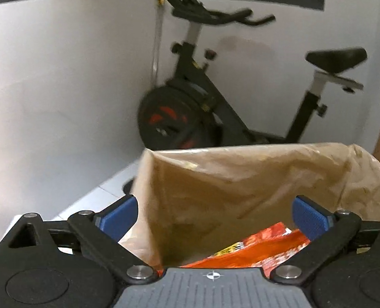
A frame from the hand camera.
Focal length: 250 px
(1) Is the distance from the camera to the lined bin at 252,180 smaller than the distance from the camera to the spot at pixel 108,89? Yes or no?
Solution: Yes
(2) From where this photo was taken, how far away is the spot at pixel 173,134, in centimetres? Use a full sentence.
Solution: The depth of the spot at pixel 173,134 is 127.9 centimetres.
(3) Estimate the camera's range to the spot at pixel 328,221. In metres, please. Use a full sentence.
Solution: The spot at pixel 328,221 sits 0.085 metres from the camera.
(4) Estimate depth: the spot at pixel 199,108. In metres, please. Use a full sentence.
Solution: In this image, the depth of the spot at pixel 199,108 is roughly 1.232 metres.
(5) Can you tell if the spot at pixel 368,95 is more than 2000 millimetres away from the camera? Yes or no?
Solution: No
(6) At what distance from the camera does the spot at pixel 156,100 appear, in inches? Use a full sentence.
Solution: The spot at pixel 156,100 has a depth from the camera of 53.3 inches.
